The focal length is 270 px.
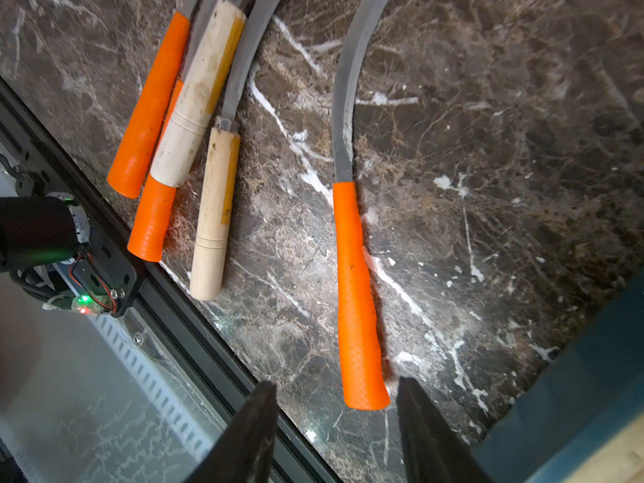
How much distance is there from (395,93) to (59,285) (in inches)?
15.30

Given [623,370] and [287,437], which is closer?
[623,370]

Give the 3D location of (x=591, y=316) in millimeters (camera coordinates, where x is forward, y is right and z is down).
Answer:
(143, 151, 39)

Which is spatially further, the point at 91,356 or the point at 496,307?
the point at 91,356

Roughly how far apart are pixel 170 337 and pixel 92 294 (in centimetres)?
9.3

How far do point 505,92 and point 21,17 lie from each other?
1.526ft

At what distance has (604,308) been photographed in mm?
131

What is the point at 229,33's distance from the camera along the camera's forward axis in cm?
18.8

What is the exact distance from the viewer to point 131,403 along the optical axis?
0.323m

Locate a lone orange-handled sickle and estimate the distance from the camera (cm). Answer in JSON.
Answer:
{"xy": [355, 293], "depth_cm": 18.1}

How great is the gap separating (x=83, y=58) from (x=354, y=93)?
279 millimetres

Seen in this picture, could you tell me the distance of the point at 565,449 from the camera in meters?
0.095

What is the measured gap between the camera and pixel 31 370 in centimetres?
40.7

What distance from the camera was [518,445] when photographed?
124 mm

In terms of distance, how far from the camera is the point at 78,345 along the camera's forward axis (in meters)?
0.348

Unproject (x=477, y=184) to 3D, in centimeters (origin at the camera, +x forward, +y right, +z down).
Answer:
(15.6, 9.3, -3.1)

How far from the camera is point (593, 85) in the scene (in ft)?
0.422

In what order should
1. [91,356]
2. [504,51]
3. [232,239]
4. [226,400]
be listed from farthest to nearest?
1. [91,356]
2. [226,400]
3. [232,239]
4. [504,51]
